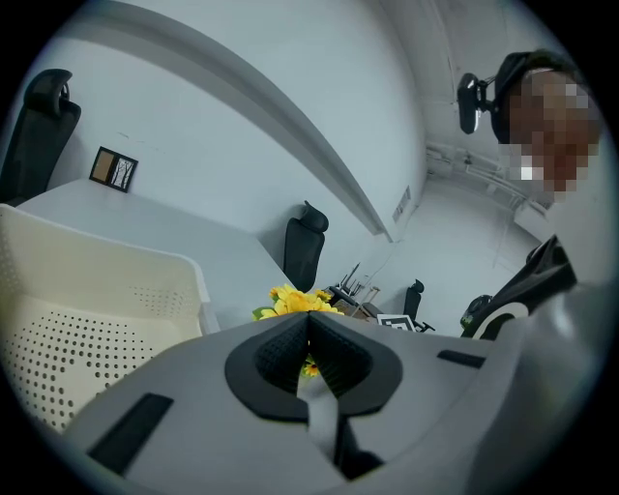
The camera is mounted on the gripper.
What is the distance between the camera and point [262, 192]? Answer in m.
0.817 metres from the camera.
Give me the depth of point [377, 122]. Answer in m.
Its depth is about 0.872 metres.
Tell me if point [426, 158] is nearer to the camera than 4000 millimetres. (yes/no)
Yes.
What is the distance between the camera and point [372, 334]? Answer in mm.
That's 69 millimetres.
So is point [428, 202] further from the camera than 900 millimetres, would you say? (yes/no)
Yes.
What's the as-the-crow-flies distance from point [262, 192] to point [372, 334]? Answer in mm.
881 millimetres
